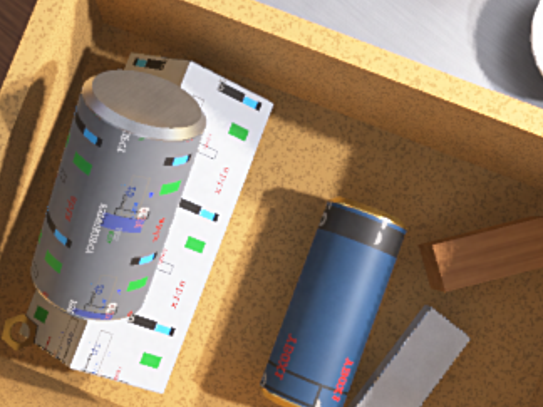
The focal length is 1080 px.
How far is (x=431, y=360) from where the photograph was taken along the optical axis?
715 mm

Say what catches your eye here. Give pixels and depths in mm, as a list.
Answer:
- can [332,309]: 678 mm

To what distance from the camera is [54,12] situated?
0.556 metres

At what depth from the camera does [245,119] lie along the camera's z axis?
66.6 centimetres

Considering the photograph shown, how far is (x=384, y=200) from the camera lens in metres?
0.736

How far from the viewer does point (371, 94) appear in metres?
0.631

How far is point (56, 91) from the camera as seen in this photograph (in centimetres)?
64.1

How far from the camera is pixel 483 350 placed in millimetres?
738

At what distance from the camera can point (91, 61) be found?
723 millimetres
